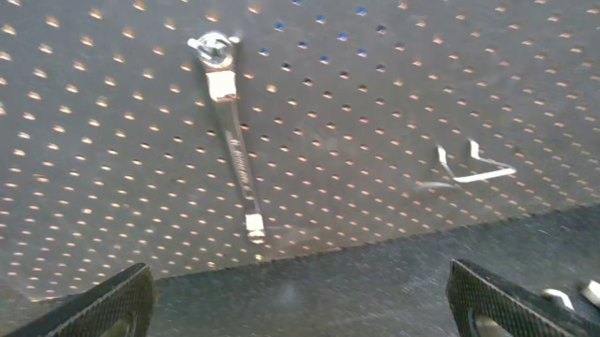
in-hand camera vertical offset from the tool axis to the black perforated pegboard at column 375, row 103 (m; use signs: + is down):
-0.017
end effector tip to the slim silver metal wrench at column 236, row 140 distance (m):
0.159
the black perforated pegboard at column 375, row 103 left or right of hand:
right
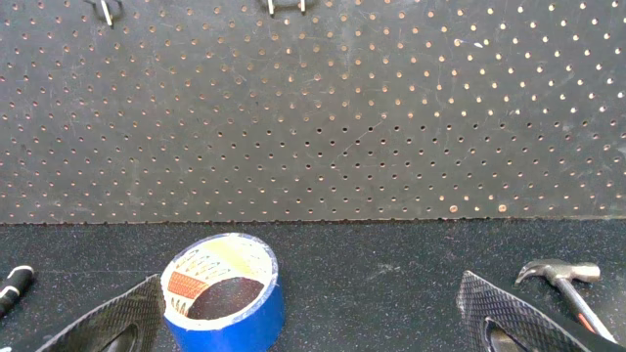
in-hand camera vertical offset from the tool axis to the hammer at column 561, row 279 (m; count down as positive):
0.122
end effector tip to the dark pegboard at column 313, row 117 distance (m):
0.238
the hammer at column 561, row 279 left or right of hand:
right
